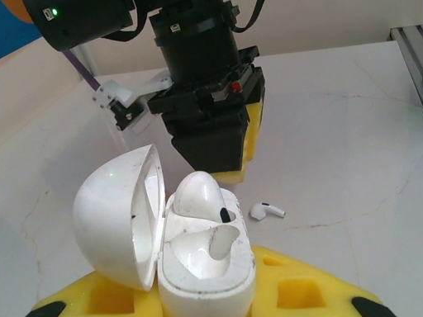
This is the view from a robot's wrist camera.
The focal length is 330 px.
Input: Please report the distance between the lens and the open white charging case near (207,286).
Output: Somewhere near 61 mm.
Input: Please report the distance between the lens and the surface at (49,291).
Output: Somewhere near 313 mm.
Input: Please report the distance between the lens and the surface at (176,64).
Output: Somewhere near 236 mm.
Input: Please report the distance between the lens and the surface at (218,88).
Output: Somewhere near 213 mm.
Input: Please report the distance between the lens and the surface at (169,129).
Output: Somewhere near 251 mm.
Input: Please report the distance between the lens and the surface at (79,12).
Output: Somewhere near 203 mm.
